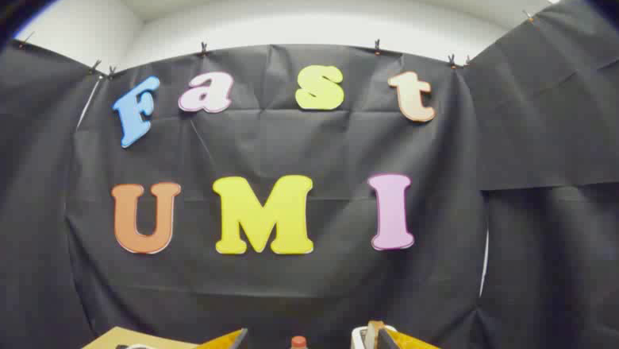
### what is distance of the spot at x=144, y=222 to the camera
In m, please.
0.836 m

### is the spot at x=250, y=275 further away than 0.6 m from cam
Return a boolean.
true

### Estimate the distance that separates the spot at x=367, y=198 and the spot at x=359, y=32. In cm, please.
98.3 cm

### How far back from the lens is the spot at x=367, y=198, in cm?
89.2 cm

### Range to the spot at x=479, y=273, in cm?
76.5 cm

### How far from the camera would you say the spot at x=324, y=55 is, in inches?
41.6 in

